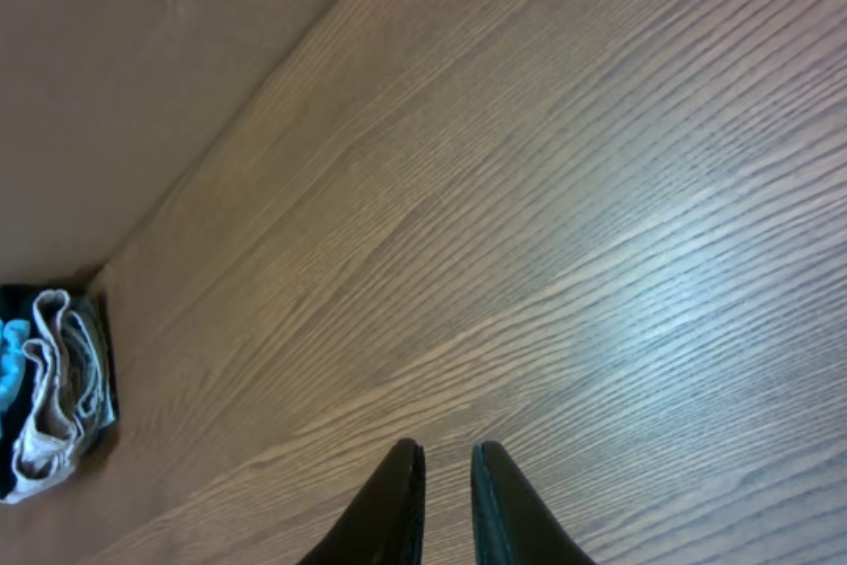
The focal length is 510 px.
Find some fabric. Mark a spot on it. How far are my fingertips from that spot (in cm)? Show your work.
Where the fingertips would meet: at (444, 467), depth ≈ 9.5 cm
Fabric: at (68, 355), depth ≈ 68.2 cm
Forward = object depth - fingertip depth = 68.2 - 9.5 = 58.7 cm
Right of the fingertips ≈ -51.1 cm
Down from the fingertips ≈ 6.7 cm
Distance = √(forward² + right² + down²) = √(58.7² + (-51.1)² + 6.7²) = 78.1 cm
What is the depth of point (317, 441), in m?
0.496
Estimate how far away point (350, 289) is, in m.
0.487
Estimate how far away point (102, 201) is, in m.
0.637
